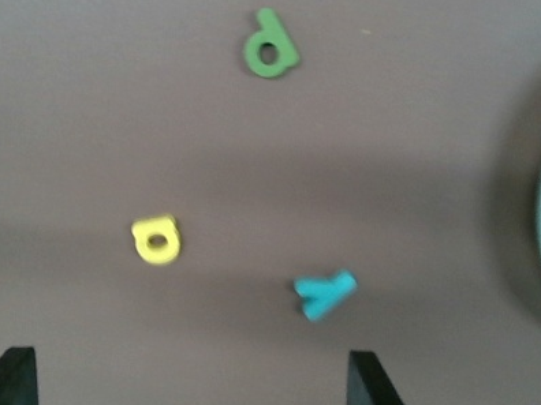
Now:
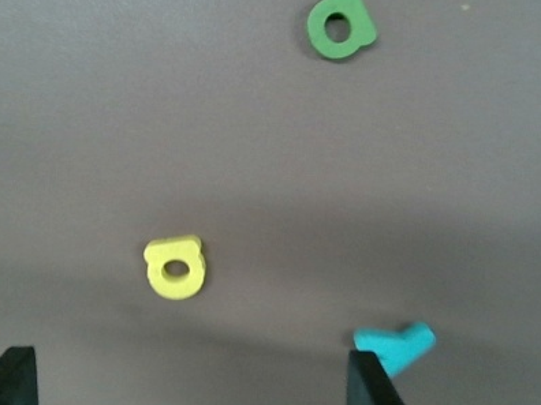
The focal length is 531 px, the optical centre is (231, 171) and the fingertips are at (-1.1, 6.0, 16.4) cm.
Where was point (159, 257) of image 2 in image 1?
[143, 232]
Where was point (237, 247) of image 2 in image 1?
[202, 221]
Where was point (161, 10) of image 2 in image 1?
[132, 43]
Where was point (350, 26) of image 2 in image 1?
[278, 52]
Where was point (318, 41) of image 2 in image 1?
[254, 64]
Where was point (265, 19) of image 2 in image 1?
[212, 49]
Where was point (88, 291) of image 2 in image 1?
[91, 262]
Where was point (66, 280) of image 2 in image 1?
[73, 254]
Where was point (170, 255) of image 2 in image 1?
[152, 231]
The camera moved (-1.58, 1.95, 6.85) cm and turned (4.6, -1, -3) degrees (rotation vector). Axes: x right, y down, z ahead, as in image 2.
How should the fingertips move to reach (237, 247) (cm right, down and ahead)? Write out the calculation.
Match in image 1: (202, 221)
Lens distortion: small
With the camera's turn undone = (202, 221) rotated by (-4.6, 1, 3) degrees = (207, 263)
Disparity in x = 207 − 237 = -30 px
Pixels from centre = 207 − 231 = -24 px
Depth = (focal length × move right − pixels from centre × move ahead) ÷ disparity = (531 × (-1.58) − (-24) × 6.85) ÷ (-30) = (-838.98 − (-164.4)) ÷ (-30) = -674.58 ÷ (-30) = 22.5 cm
Right of the camera = (x − centre x) × depth ÷ focal length = (237 − 231) × 22.5 ÷ 531 = 0.3 cm
Down from the camera = (y − centre y) × depth ÷ focal length = (247 − 171) × 22.5 ÷ 531 = 3.2 cm
Offset = (right, down, depth) − fingertips = (0.3, 3.2, 22.5) − (-1.1, 6.0, 16.4) = (1.4, -2.8, 6.1) cm
Between the fingers? no
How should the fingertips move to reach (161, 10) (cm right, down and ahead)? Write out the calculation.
Match in image 1: (132, 43)
Lens distortion: small
With the camera's turn undone = (132, 43) rotated by (-4.6, 1, 3) degrees = (149, 83)
Disparity in y = 83 − 10 = 73 px
Pixels from centre = 83 − 171 = -88 px
Depth = (focal length × move down − pixels from centre × move ahead) ÷ disparity = (531 × 1.95 − (-88) × 6.85) ÷ 73 = (1035.45 − (-602.8)) ÷ 73 = 1638.25 ÷ 73 = 22.4 cm
Right of the camera = (x − centre x) × depth ÷ focal length = (161 − 231) × 22.4 ÷ 531 = -3.0 cm
Down from the camera = (y − centre y) × depth ÷ focal length = (10 − 171) × 22.4 ÷ 531 = -6.8 cm
Offset = (right, down, depth) − fingertips = (-3.0, -6.8, 22.4) − (-1.1, 6.0, 16.4) = (-1.9, -12.8, 6.0) cm
Between the fingers? no
